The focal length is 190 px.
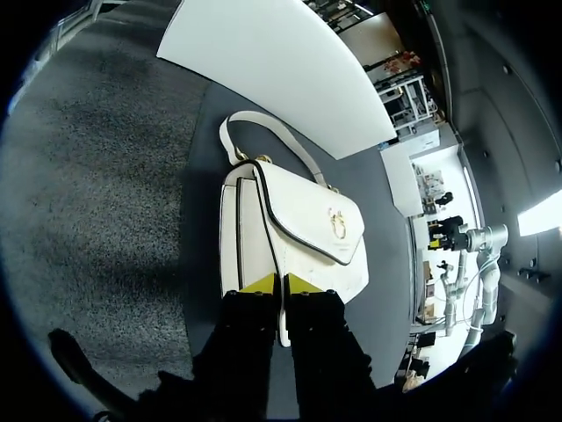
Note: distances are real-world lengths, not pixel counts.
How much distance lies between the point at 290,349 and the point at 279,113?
0.321m

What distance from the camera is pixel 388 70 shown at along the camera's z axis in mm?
1974

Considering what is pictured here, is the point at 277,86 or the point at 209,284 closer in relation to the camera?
the point at 209,284

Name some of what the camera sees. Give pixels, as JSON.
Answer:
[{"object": "bag", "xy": [294, 229]}]

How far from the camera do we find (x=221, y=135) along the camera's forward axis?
0.186m

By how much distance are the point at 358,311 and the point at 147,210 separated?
40.4 centimetres

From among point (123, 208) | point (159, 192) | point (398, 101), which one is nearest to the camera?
point (123, 208)

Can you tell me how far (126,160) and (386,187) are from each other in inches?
36.48

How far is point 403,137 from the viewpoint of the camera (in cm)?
376.4

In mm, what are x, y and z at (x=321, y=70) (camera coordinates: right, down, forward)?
(48, -162, 168)

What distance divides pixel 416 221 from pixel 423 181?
177.45 inches

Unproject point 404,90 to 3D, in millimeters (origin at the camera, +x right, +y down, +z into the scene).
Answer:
(2211, -2138, 2249)

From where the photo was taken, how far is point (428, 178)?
14.910 ft

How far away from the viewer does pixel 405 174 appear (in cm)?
77.5

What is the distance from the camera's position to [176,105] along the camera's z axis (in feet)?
0.519

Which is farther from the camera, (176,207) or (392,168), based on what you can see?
(392,168)

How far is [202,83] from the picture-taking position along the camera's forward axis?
0.184 m

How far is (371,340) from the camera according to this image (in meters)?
0.358
